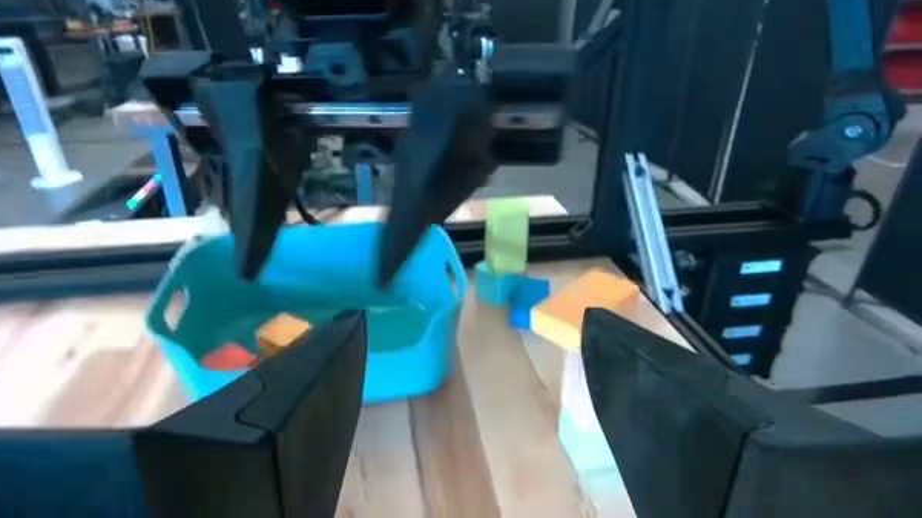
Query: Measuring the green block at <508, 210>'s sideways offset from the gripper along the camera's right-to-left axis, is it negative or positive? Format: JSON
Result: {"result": "negative"}
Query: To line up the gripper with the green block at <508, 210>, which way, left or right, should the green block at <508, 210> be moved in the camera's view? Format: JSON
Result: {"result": "left"}
